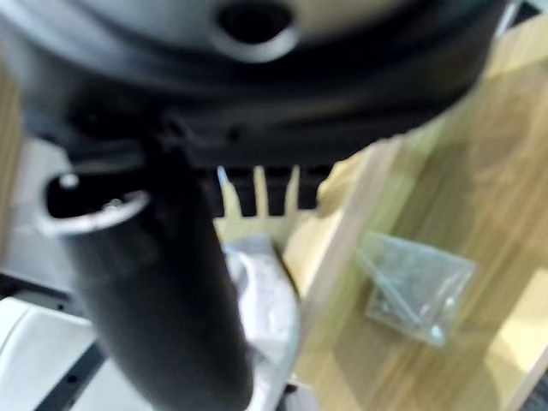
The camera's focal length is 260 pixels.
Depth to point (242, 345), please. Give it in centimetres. 8.9cm
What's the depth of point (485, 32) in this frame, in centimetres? 4.2cm
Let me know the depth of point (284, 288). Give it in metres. 0.136m
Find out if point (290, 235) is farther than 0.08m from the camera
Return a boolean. true
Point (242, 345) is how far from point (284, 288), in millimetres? 50mm
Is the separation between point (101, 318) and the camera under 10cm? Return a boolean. true
